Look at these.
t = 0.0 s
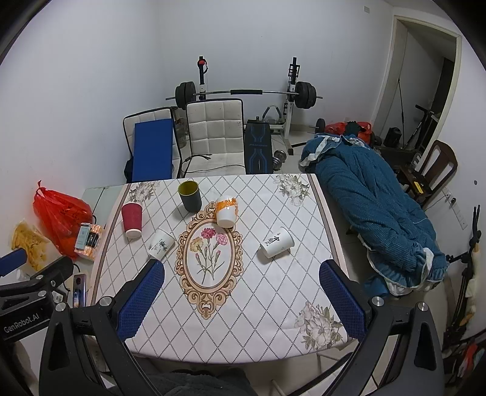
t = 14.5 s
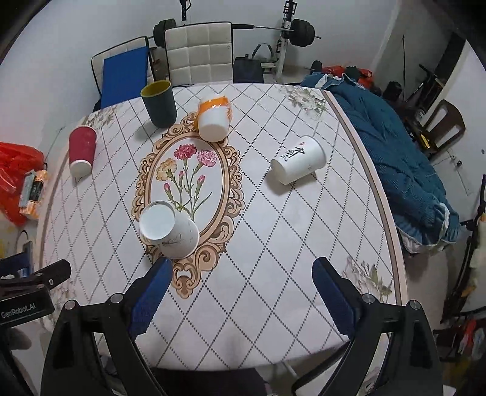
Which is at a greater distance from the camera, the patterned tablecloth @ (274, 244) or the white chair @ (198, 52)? the white chair
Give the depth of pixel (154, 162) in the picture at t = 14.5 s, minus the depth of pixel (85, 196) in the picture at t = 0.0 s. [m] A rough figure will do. -0.4 metres
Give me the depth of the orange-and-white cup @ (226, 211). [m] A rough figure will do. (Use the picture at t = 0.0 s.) 0.6 metres
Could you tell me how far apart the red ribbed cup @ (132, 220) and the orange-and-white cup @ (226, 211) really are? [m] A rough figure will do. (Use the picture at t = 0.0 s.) 0.3 metres
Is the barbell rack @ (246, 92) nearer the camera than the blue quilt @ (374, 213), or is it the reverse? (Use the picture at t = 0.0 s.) the blue quilt
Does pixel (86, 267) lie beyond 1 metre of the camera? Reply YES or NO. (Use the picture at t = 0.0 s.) NO
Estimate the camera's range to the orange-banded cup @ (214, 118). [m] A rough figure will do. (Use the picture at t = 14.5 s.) 0.3 metres
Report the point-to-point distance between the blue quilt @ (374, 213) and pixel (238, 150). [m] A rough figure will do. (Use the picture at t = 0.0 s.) 1.1 metres
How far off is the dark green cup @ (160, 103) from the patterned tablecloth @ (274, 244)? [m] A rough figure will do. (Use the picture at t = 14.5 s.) 0.4 metres
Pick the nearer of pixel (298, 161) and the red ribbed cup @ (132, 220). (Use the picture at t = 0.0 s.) the red ribbed cup @ (132, 220)
